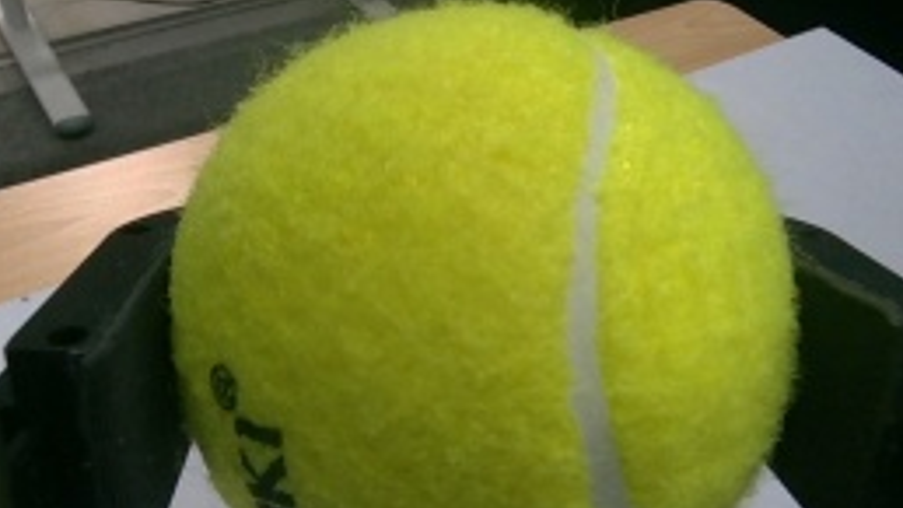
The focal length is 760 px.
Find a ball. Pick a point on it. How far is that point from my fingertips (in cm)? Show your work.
Where the fingertips would meet: pixel (446, 293), depth ≈ 10.8 cm
Ball: pixel (477, 310), depth ≈ 5.0 cm
Ahead = object depth - fingertip depth = 5.0 - 10.8 = -5.8 cm
Right of the fingertips ≈ 0.0 cm
Down from the fingertips ≈ 0.4 cm
Total distance = √(ahead² + right² + down²) = √((-5.8)² + 0.0² + 0.4²) = 5.8 cm
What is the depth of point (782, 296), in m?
0.06
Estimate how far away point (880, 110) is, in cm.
52.8
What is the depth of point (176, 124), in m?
1.58
